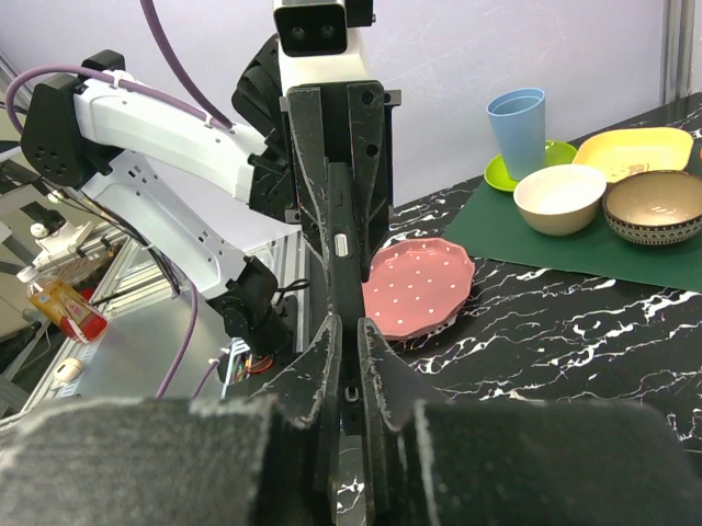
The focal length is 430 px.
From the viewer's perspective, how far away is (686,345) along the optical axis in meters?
0.42

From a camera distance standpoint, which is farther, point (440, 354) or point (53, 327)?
point (53, 327)

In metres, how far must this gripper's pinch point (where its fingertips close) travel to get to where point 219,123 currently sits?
0.31

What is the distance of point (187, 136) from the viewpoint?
39.8 cm

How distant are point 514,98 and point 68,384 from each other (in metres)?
0.94

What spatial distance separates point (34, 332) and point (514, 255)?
2849 millimetres

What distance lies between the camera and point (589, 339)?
469 mm

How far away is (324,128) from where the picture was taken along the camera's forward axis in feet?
0.90

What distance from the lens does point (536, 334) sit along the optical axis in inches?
19.63

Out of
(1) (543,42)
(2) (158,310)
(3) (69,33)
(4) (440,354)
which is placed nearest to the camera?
(4) (440,354)

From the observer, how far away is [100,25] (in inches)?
25.40

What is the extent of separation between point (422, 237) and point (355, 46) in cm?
47.3

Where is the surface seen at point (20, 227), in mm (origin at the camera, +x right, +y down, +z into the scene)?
(-1914, -230, 2424)

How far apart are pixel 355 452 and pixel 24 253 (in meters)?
2.85

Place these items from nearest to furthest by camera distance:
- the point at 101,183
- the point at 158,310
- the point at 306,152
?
the point at 306,152
the point at 101,183
the point at 158,310

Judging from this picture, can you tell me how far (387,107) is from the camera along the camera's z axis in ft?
0.92

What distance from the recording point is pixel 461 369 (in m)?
0.50

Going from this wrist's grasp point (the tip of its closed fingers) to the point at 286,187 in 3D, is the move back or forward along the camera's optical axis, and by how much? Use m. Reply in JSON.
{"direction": "forward", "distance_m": 0.239}

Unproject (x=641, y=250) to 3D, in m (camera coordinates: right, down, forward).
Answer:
(0.354, -0.021, 0.528)

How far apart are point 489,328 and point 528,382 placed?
0.09 metres

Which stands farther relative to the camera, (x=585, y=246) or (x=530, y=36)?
(x=530, y=36)

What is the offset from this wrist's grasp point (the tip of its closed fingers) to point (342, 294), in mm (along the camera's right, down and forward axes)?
(-3, -9, 18)

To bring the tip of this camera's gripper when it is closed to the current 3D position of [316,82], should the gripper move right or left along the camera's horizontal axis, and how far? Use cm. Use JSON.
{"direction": "left", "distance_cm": 2.3}

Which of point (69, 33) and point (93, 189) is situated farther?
point (69, 33)

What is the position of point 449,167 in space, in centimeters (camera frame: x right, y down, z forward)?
(18.1, -19.5, 83.0)

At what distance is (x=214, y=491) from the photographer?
0.114 feet

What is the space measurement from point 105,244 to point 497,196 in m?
1.17
